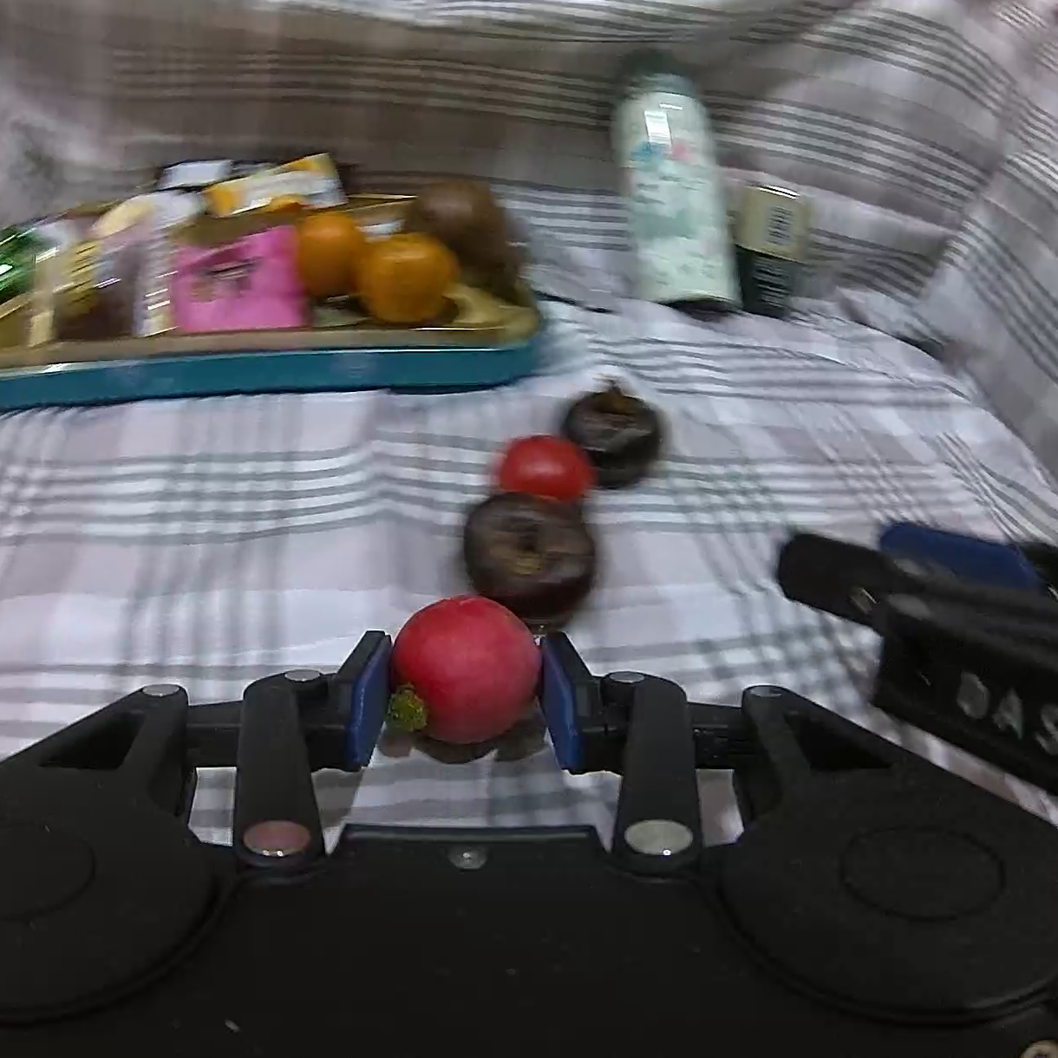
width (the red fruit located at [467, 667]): 2.9 centimeters
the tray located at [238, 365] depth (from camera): 25.3 centimeters
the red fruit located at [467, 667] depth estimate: 13.6 centimeters
